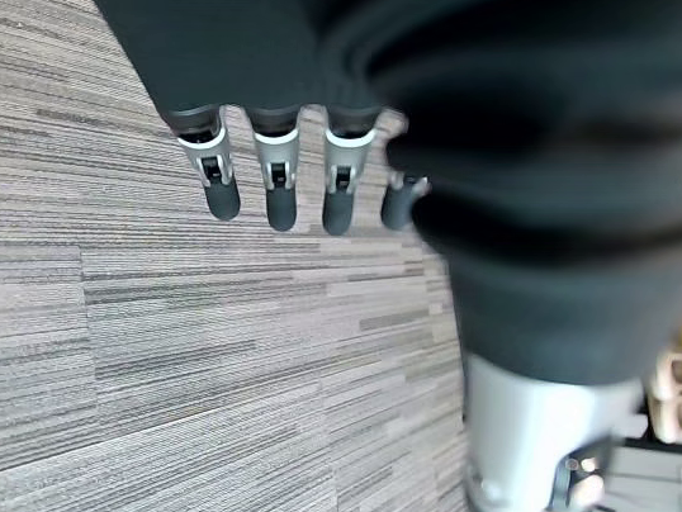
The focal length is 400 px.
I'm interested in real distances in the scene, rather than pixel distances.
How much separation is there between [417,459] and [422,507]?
11.9 centimetres

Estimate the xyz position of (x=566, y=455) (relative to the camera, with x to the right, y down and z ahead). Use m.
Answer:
(0.046, 0.041, 0.079)

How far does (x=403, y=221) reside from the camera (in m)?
0.157

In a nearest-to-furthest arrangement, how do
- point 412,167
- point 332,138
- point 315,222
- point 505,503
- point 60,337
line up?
point 412,167 < point 505,503 < point 332,138 < point 60,337 < point 315,222

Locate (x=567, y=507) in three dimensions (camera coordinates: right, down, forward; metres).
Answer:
(0.054, 0.060, 0.090)

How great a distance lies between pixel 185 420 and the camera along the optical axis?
597 millimetres

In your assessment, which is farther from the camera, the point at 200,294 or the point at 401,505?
the point at 401,505

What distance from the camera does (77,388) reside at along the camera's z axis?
0.502 metres

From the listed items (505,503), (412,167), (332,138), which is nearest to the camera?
(412,167)

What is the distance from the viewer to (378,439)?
0.858 metres

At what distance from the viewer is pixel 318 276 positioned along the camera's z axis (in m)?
0.810

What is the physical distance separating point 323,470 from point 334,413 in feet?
0.364

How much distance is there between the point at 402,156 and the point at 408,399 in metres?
0.956

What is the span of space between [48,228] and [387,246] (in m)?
0.655

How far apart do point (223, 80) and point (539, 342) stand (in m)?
0.075

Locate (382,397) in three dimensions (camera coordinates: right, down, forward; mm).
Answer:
(95, 325, 881)

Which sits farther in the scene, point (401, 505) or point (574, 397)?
point (401, 505)

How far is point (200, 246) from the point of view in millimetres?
643

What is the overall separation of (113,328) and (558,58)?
2.001ft

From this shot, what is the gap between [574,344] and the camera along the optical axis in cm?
6.3

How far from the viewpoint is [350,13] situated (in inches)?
2.17

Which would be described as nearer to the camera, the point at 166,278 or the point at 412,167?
the point at 412,167

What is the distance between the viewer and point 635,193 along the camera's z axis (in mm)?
49
